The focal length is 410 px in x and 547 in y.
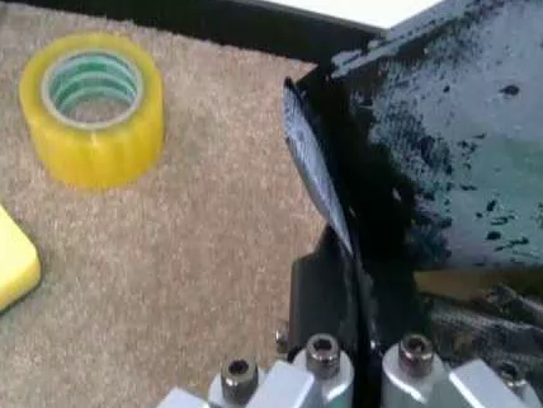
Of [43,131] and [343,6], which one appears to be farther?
[343,6]

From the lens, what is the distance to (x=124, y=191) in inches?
16.08

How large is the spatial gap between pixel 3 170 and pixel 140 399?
8.33 inches

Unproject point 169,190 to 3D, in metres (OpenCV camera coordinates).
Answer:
(-0.098, -0.009, 0.417)

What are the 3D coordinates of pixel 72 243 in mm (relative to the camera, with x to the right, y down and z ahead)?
(-172, 27, 375)

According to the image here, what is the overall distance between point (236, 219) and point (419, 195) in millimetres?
309

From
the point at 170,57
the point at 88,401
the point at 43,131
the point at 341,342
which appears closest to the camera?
the point at 341,342

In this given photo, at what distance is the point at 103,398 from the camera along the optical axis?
0.32m

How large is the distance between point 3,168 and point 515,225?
427 mm

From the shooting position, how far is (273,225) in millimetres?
415

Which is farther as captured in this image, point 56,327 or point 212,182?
point 212,182

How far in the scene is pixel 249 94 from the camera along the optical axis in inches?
19.53

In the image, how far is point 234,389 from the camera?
8.9 centimetres

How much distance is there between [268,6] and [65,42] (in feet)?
0.72

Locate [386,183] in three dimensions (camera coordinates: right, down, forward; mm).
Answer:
(33, -4, 114)

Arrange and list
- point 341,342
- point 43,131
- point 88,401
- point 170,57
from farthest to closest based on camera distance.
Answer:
1. point 170,57
2. point 43,131
3. point 88,401
4. point 341,342

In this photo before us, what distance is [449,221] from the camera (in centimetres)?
11.6

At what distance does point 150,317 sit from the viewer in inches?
13.88

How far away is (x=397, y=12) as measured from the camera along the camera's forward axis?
19.91 inches

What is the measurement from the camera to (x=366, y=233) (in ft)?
0.41

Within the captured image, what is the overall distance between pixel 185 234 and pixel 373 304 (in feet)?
1.03

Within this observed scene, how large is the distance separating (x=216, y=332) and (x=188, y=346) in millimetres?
25

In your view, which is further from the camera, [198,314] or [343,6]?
[343,6]
